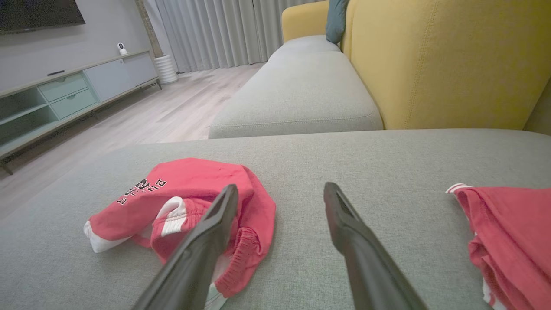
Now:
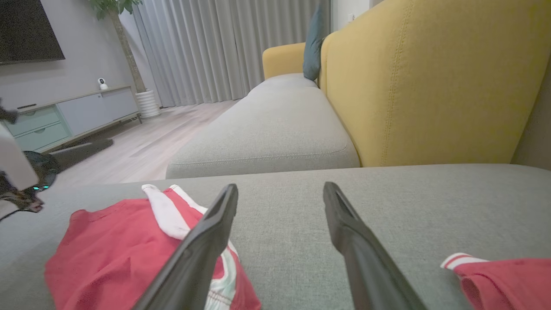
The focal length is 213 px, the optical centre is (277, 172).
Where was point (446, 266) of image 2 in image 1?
[449, 191]
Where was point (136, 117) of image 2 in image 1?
[155, 83]
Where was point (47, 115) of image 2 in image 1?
[76, 81]
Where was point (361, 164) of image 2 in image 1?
[385, 127]
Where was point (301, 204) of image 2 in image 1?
[340, 155]
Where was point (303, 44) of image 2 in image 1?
[326, 5]
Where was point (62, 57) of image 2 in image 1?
[82, 22]
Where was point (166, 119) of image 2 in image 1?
[184, 85]
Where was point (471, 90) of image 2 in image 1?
[492, 62]
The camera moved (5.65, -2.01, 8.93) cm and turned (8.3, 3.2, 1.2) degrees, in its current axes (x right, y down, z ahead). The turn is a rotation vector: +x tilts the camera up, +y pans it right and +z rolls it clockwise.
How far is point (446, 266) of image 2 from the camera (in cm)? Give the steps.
Match in image 1: (449, 191)
Lens distortion: small
Without the rotation = (449, 191) rotated by (-8.3, -3.2, -1.2) degrees = (434, 218)
Shift in y = 218 - 266 = -48 px
Pixels from centre = 218 - 172 = 46 px
Depth = (focal length * move down - pixels from centre * move ahead) / shift = (213 * (-2.01) - 46 * 8.93) / (-48) = (-428.13 - 410.78) / (-48) = -838.91 / (-48) = 17.5 cm
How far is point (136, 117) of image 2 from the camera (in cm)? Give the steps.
Match in image 1: (155, 83)
Lens distortion: small
Without the rotation = (155, 83) rotated by (-8.3, -3.2, -1.2) degrees = (144, 118)
Shift in x = 144 - 136 = 8 px, too small to triangulate
Estimated depth ≈ 295.3 cm
